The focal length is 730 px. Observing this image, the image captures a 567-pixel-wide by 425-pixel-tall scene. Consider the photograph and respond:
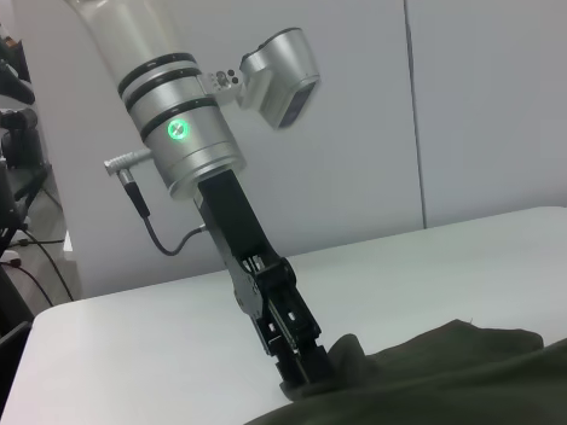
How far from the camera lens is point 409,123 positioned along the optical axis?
2.746 feet

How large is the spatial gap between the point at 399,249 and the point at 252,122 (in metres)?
0.214

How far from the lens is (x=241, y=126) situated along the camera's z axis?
813mm

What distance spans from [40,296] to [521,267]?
1482 millimetres

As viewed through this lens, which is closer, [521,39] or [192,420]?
[192,420]

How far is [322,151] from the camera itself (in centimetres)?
83.1

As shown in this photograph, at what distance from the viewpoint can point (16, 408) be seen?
564 millimetres

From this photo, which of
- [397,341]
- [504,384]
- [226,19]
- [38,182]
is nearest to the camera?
[504,384]

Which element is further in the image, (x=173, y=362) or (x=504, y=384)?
(x=173, y=362)

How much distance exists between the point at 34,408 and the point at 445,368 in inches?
12.07

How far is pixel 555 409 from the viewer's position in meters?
0.432

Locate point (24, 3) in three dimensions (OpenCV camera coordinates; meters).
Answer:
(-0.256, -0.208, 0.753)

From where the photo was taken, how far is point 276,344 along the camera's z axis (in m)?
0.485

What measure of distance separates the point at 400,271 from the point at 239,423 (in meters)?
0.284

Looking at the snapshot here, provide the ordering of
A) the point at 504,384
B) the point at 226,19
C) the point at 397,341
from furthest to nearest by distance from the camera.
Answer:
1. the point at 226,19
2. the point at 397,341
3. the point at 504,384

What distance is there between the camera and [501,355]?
1.676ft

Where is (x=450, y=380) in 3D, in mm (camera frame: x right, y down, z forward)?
(109, 110, 474)

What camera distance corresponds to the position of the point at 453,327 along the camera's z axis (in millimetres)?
567

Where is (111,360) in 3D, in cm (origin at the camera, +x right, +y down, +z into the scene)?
(-14.4, 12.5, 62.4)

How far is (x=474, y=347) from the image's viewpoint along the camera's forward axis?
53.1 centimetres

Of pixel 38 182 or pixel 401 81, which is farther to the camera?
pixel 38 182

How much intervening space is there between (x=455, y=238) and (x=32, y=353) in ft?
1.453

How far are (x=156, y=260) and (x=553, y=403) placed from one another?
50.4cm
